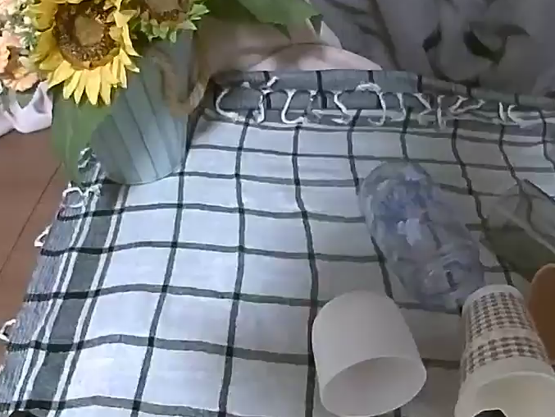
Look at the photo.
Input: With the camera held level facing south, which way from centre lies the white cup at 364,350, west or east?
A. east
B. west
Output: B
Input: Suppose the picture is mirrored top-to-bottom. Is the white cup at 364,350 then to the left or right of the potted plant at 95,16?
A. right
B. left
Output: A
